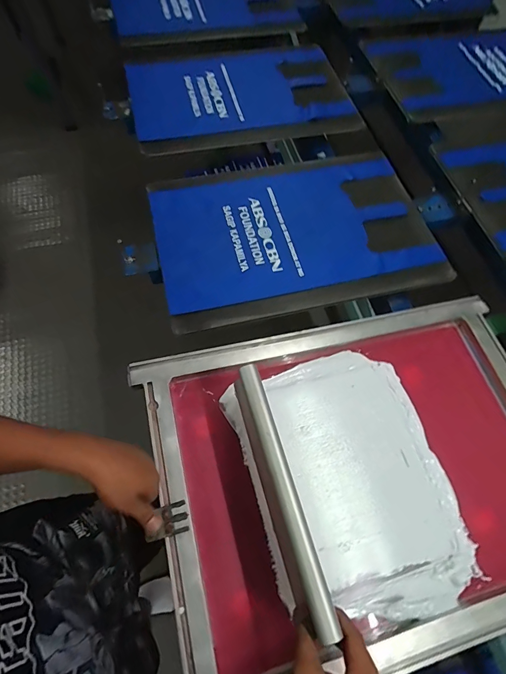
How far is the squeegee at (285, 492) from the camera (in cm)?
43.8
